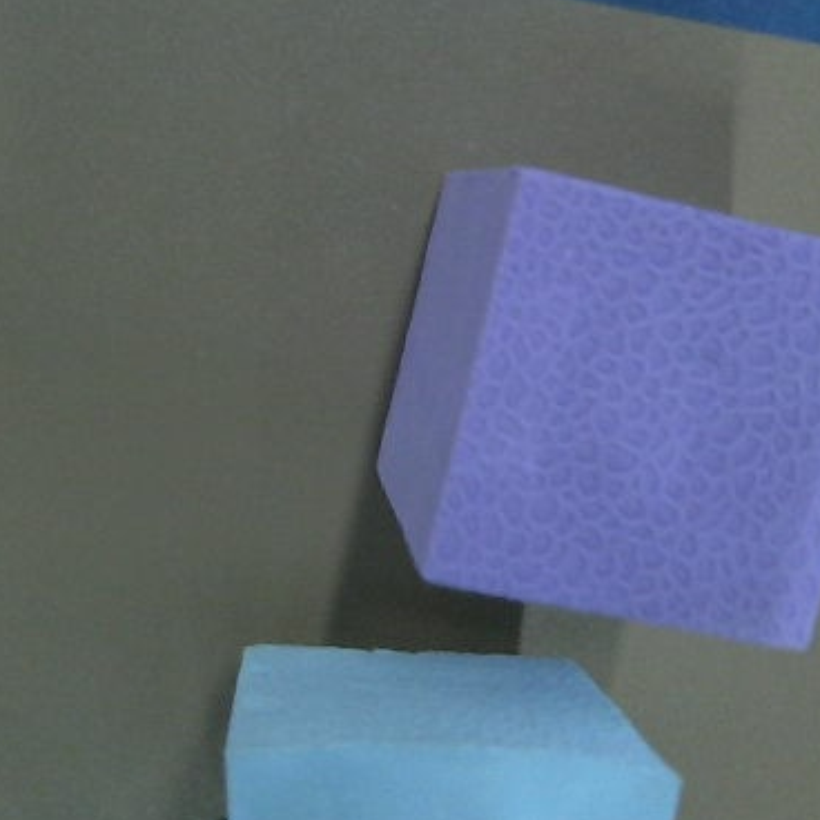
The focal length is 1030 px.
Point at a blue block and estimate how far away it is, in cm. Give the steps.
Location: (359, 749)
Opposite edges: (228, 748), (651, 748)
Span in pixels = 651 - 228 = 423 px
Physical span ≈ 5.9 cm
Distance = focal length * physical span / span in pixels = 1030 * 5.9 / 423 = 14.4 cm
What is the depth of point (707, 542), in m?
0.150
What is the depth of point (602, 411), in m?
0.147
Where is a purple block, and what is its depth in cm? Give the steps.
Location: (638, 393)
Opposite edges: (586, 610), (684, 205)
Span in pixels = sqrt((684 - 586)^2 + (610 - 205)^2) = 417 px
Physical span ≈ 6.0 cm
Distance = focal length * physical span / span in pixels = 1030 * 6.0 / 417 = 14.8 cm
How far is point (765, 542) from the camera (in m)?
0.151
